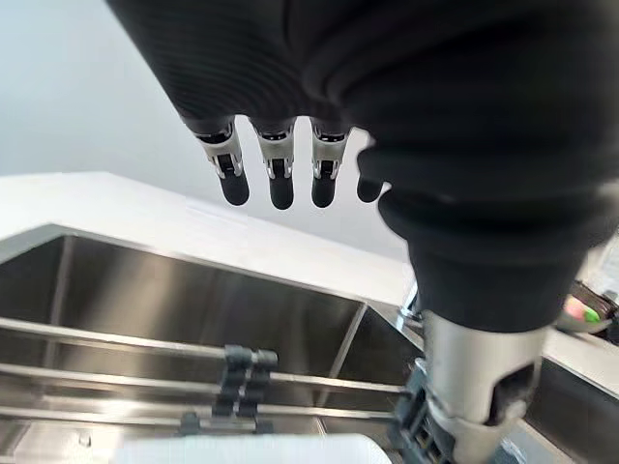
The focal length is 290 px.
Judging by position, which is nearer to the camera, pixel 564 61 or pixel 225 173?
pixel 564 61

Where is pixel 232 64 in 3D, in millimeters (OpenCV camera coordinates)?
(-22, -45, 76)

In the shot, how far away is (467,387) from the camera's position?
0.270ft

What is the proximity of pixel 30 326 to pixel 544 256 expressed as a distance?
0.806 feet

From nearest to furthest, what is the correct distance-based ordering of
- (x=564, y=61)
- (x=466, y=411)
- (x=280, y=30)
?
(x=564, y=61) → (x=280, y=30) → (x=466, y=411)

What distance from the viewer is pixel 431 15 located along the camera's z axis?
50 millimetres

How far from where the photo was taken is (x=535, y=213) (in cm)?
5.0

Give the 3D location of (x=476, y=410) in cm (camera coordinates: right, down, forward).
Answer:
(4.9, 5.3, 9.0)

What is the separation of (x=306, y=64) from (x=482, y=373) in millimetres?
89

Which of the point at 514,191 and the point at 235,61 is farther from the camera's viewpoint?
the point at 235,61

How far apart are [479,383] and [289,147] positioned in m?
0.128

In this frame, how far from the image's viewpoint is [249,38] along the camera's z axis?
0.069m

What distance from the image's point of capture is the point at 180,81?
8.5 centimetres

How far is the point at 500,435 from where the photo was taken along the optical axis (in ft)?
0.335

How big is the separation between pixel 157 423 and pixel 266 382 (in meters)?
0.081

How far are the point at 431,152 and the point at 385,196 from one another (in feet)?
0.073

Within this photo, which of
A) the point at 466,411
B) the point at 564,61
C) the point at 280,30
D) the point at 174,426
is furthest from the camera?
the point at 174,426

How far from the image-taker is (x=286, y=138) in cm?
14.1

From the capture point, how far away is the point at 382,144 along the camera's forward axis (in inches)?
2.63

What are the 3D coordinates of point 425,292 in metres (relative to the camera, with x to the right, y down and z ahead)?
(0.028, 0.014, 0.075)

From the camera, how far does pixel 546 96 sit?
0.045 m

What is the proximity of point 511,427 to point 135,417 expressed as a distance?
162mm

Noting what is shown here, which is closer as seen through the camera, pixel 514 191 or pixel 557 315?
pixel 514 191
